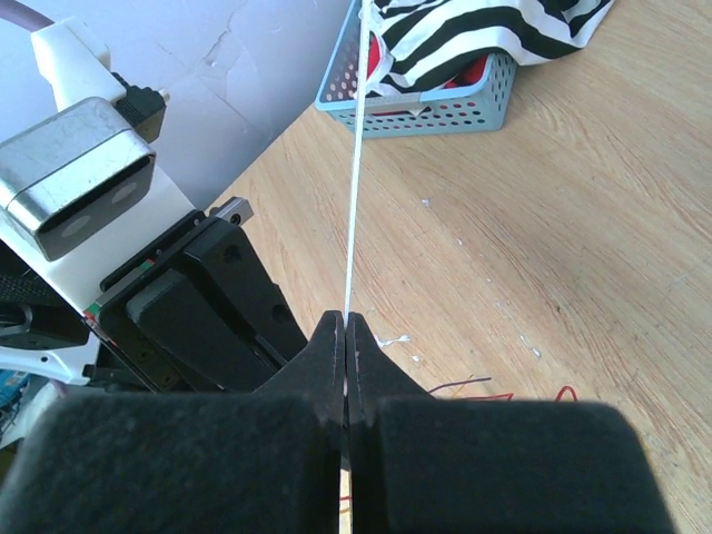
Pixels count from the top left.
[INFO] the spot at x=409, y=299 z-depth: 45.2 cm
[INFO] the spot at x=325, y=95 depth (from camera): 52.8 cm
[INFO] the spot at x=371, y=180 vs the spot at x=635, y=332 nearer: The spot at x=635, y=332
[INFO] depth at the spot at x=312, y=309: 52.2 cm
[INFO] the spot at x=534, y=59 camera range: 44.1 cm
[INFO] viewer distance to the spot at x=640, y=325: 33.2 cm
